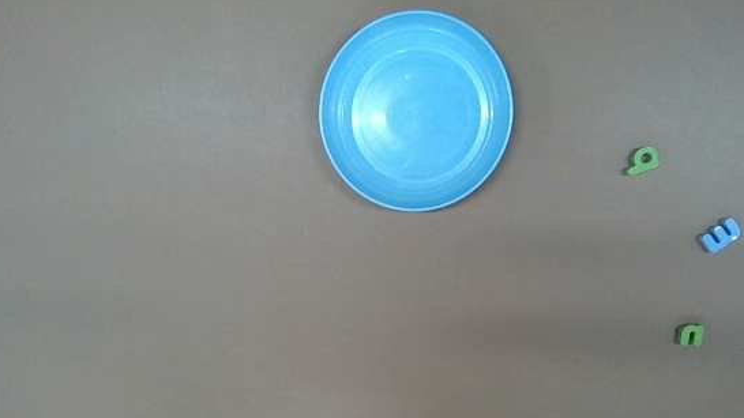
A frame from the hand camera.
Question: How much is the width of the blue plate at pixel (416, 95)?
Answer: roughly 198 mm

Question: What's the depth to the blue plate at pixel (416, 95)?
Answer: Its depth is about 557 mm.

